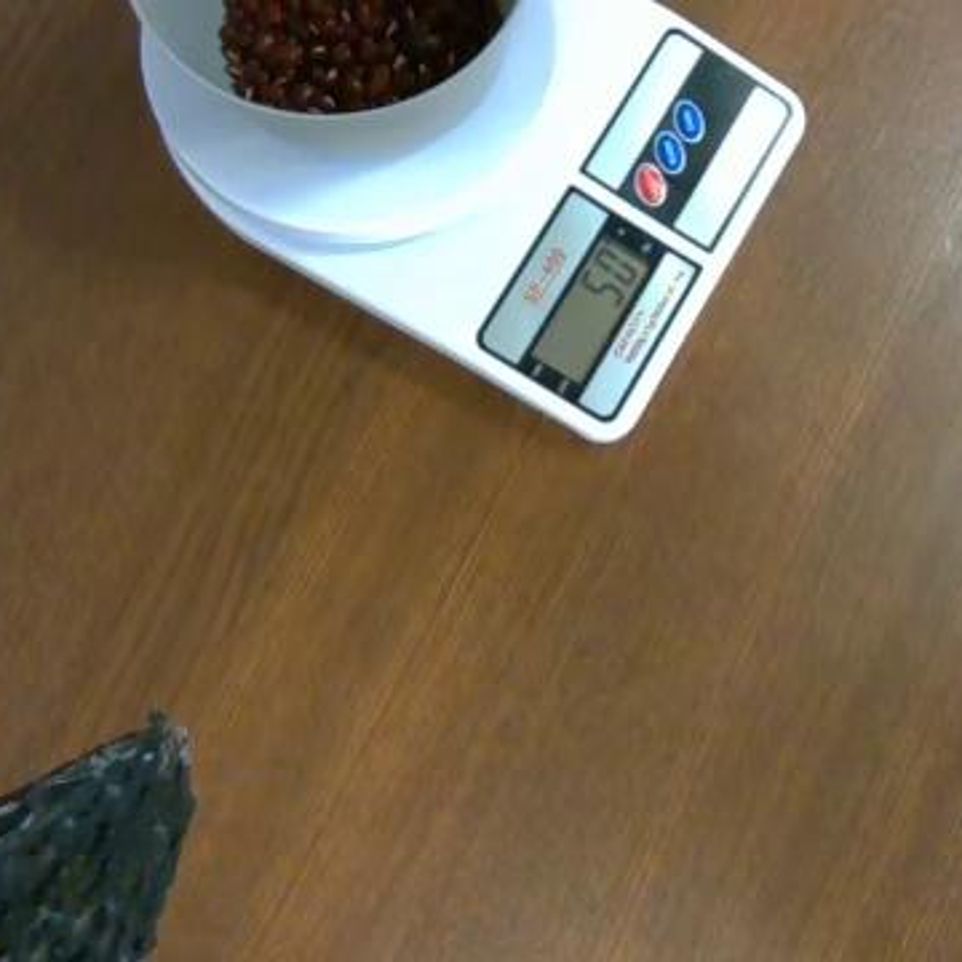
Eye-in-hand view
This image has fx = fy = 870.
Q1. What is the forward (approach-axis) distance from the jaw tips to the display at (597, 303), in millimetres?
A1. 232 millimetres

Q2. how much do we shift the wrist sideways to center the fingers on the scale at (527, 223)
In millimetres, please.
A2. left: 28 millimetres

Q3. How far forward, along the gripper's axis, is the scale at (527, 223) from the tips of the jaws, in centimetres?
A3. 24.3 centimetres

